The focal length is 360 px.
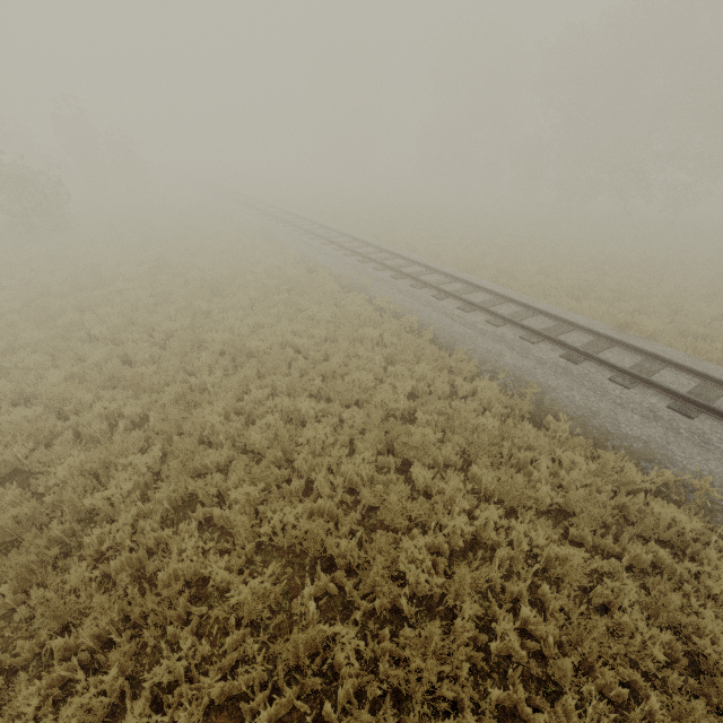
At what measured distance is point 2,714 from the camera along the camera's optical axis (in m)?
3.63

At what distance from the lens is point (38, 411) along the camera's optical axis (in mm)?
7059

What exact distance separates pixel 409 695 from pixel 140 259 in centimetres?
1767

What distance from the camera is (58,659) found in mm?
4012

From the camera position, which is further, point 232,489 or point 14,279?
point 14,279

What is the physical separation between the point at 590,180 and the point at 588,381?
3397 cm

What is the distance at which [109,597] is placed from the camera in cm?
433

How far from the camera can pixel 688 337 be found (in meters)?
12.0

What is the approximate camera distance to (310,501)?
586cm

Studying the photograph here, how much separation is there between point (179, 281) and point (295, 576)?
41.0 feet

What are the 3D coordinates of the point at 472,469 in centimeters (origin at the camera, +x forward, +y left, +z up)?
(651, -200, -194)

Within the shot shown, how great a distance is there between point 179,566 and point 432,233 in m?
22.5

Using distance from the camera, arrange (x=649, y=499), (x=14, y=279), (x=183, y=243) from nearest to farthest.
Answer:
(x=649, y=499), (x=14, y=279), (x=183, y=243)

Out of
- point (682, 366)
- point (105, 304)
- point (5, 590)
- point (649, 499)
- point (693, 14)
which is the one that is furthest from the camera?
point (693, 14)

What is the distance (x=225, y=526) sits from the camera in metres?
5.21

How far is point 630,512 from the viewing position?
600 cm

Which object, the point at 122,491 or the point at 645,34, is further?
the point at 645,34

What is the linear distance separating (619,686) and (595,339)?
839 centimetres
